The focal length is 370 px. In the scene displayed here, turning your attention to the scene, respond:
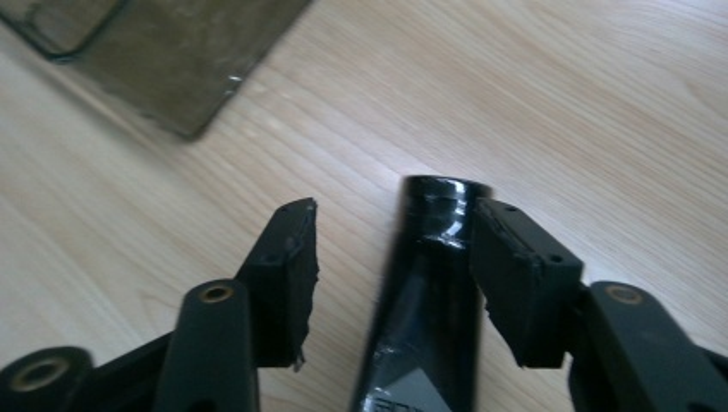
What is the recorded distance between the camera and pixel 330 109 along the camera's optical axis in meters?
0.19

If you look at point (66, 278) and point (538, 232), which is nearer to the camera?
point (538, 232)

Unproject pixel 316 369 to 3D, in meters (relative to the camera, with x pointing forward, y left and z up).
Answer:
(0.165, 0.021, -0.073)

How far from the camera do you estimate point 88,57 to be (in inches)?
4.89

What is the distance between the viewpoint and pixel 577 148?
172 mm

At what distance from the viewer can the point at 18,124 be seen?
214 mm

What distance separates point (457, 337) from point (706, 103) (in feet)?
0.52

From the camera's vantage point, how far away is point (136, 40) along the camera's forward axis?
135 millimetres

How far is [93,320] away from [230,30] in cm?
15.5

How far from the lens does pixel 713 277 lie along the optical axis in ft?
0.51

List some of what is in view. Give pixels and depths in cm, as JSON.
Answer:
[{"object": "glossy black tube", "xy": [430, 292], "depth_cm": 14.2}]

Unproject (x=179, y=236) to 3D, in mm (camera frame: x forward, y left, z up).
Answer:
(187, 92, -15)

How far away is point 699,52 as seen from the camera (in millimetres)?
175

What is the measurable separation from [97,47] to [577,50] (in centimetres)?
20.5

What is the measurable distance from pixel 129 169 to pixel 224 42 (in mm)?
87

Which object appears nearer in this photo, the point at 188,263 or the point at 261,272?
the point at 261,272

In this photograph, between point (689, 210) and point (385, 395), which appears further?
point (689, 210)

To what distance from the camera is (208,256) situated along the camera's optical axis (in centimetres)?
18.2
